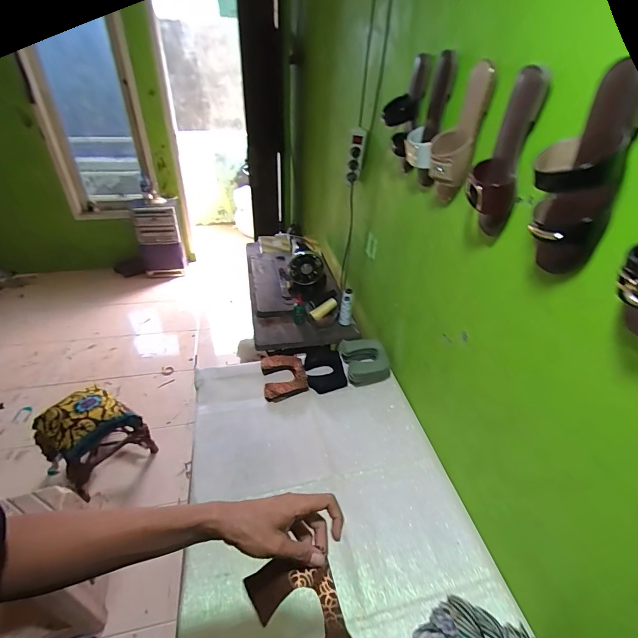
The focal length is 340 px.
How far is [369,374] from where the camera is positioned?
3.493 ft

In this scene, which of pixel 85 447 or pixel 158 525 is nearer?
pixel 158 525

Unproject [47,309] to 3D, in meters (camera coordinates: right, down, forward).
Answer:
(-1.793, -0.063, 2.262)

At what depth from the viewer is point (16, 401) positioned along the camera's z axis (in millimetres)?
1757

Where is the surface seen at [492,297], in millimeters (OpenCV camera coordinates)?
(321, -40, 635)

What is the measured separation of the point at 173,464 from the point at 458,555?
1316mm

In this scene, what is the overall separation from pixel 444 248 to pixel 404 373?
39.2cm

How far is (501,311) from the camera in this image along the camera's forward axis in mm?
619

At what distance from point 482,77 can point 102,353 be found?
2.287 m

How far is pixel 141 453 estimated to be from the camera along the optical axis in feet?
5.260

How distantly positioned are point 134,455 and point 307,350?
1048 mm

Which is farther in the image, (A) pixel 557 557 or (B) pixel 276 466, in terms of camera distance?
(B) pixel 276 466

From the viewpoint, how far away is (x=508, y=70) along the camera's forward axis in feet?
1.721

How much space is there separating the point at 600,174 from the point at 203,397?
38.36 inches

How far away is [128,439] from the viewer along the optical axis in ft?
4.851

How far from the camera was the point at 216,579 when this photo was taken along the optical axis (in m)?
0.647

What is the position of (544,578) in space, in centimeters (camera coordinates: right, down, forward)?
(37.9, 43.4, 57.4)

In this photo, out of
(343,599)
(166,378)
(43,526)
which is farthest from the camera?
(166,378)

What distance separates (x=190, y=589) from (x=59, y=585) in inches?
14.00

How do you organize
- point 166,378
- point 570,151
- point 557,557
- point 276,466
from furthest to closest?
point 166,378
point 276,466
point 557,557
point 570,151

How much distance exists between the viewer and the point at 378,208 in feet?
3.777

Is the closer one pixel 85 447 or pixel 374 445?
pixel 374 445

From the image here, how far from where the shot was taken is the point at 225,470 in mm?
823
